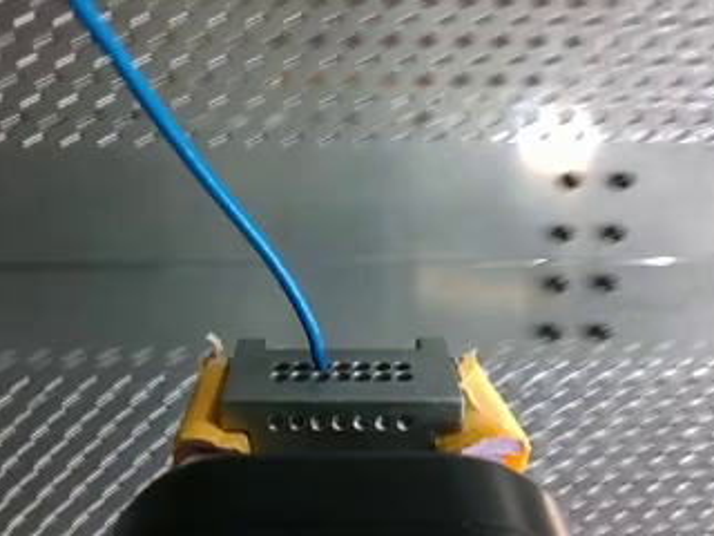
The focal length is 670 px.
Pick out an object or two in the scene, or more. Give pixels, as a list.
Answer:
- cable [222, 202]

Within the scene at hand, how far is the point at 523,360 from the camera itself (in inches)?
16.44

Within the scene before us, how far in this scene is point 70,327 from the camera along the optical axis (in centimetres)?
38.7

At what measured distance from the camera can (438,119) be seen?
37.8cm

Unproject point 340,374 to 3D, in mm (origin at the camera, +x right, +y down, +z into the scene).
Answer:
(-3, 19, 117)

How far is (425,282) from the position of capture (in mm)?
400

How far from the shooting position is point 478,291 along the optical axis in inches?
15.91

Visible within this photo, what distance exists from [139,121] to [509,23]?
0.679ft

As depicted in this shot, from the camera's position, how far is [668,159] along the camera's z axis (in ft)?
1.298

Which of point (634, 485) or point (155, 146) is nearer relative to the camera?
point (155, 146)

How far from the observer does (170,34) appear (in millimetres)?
356

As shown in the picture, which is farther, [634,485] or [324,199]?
[634,485]

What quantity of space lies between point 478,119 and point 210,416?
30.3cm

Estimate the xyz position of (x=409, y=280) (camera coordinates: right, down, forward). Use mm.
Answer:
(31, 7, 399)

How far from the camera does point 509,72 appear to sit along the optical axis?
1.233ft

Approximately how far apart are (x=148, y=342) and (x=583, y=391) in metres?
0.270

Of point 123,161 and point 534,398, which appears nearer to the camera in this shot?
point 123,161

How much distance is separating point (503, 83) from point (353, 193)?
0.332 ft
